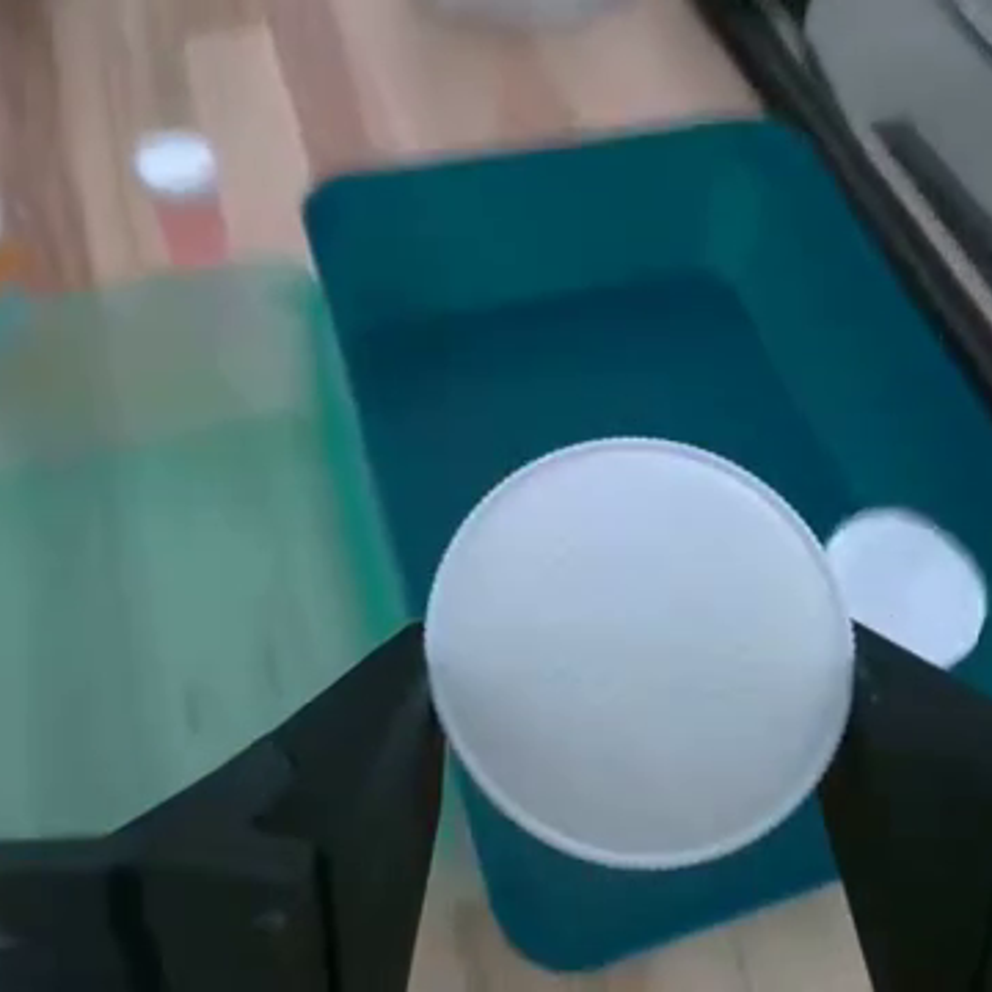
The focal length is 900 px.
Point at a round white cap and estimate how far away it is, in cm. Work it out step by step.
Position in the image: (907, 569)
Edges: (834, 538), (982, 623)
Apparent span = √((982 − 834)² + (623 − 538)²) = 171 px
True span ≈ 4.4 cm
Distance from the camera = focal length × true span / apparent span = 900 × 4.4 / 171 = 23.2 cm
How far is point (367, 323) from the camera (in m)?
0.357
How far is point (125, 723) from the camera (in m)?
0.274
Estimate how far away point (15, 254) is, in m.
0.366
